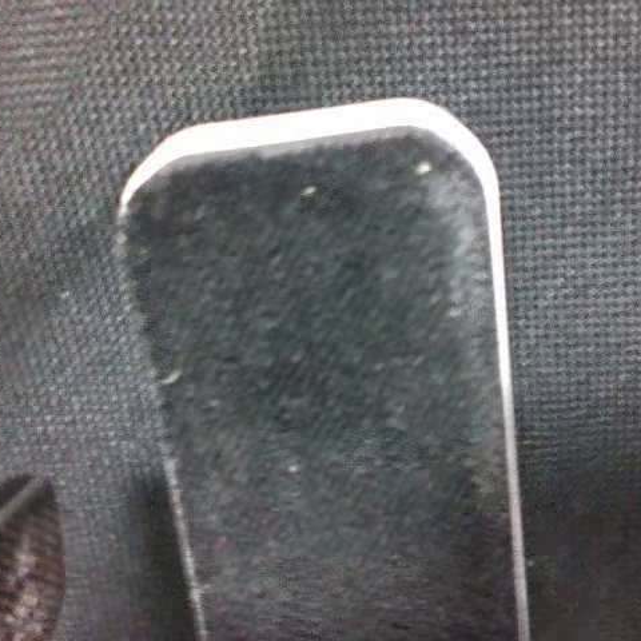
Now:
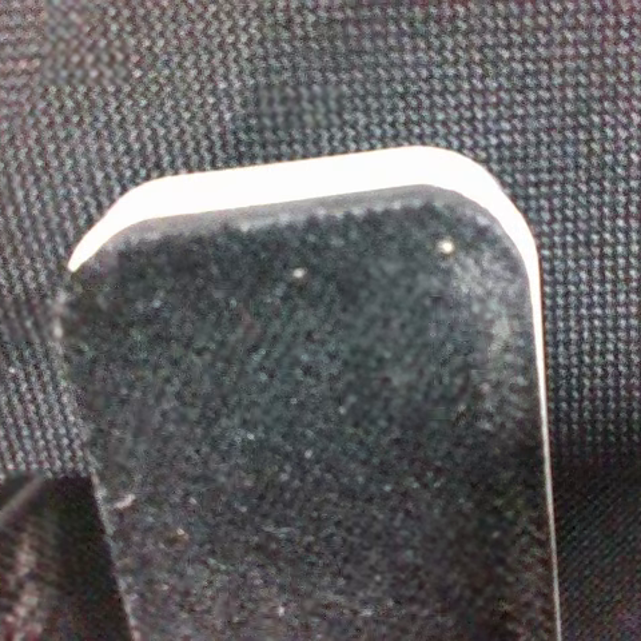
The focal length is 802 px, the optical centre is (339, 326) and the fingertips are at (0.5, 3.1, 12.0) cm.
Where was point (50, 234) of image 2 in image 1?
[101, 176]
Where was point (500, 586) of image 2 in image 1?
[465, 445]
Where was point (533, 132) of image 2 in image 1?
[495, 90]
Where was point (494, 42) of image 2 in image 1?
[463, 15]
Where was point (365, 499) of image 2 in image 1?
[360, 376]
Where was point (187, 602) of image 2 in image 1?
[218, 463]
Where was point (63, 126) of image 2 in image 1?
[113, 85]
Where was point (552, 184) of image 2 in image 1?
[511, 134]
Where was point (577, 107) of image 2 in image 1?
[531, 69]
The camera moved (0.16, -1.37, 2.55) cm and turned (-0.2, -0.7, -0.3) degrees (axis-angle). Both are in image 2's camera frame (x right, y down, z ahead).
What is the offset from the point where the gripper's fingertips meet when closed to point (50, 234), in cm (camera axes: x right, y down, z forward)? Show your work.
In image 1: (101, 176)
Lens distortion: small
Corrected for the turn = (101, 176) rotated by (0.2, 0.7, 0.3) degrees = (112, 172)
Parallax in x = 112 - 50 = 62 px
Pixels from centre = 112 - 339 = -227 px
Depth = (focal length * move right - pixels from centre * move ahead) / parallax = (802 * 0.16 - (-227) * 2.55) / 62 = (128.32 - (-578.85)) / 62 = 707.17 / 62 = 11.4 cm
Right of the camera = (x - centre x) * depth / focal length = (50 - 339) * 11.4 / 802 = -4.1 cm
Down from the camera = (y - centre y) * depth / focal length = (234 - 326) * 11.4 / 802 = -1.3 cm
Offset = (right, down, depth) - fingertips = (-4.1, -1.3, 11.4) - (0.5, 3.1, 12.0) = (-4.6, -4.4, -0.6) cm
Would closing now pinch that exact spot? no
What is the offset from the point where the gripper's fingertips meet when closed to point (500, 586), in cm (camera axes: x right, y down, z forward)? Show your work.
In image 1: (465, 445)
Lens distortion: small
Corrected for the turn = (465, 445) rotated by (0.2, 0.7, 0.3) degrees = (474, 443)
Parallax in y = 443 - 586 = -143 px
Pixels from centre = 443 - 326 = 117 px
Depth = (focal length * move down - pixels from centre * move ahead) / parallax = (802 * (-1.37) - 117 * 2.55) / (-143) = (-1098.74 - 298.35) / (-143) = -1397.09 / (-143) = 9.8 cm
Right of the camera = (x - centre x) * depth / focal length = (500 - 339) * 9.8 / 802 = 2.0 cm
Down from the camera = (y - centre y) * depth / focal length = (586 - 326) * 9.8 / 802 = 3.2 cm
Offset = (right, down, depth) - fingertips = (2.0, 3.2, 9.8) - (0.5, 3.1, 12.0) = (1.5, 0.1, -2.2) cm
Would closing now pinch that exact spot? yes
